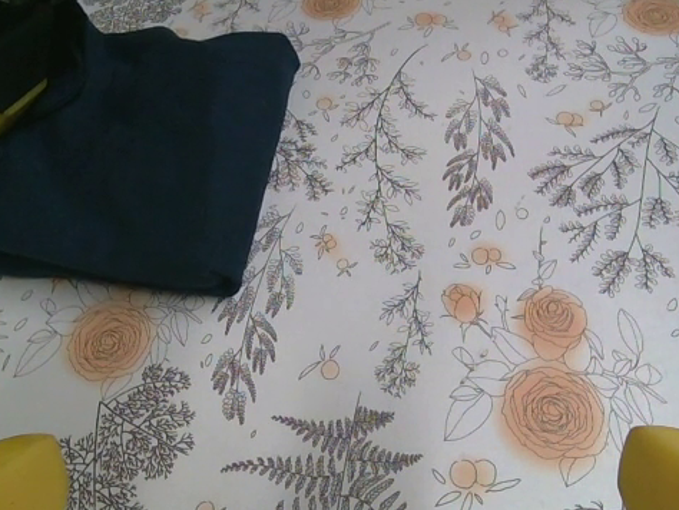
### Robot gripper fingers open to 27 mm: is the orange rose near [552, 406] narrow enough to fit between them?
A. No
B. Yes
A

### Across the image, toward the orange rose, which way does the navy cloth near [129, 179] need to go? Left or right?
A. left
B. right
B

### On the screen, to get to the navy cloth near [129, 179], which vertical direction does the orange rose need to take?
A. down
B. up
B

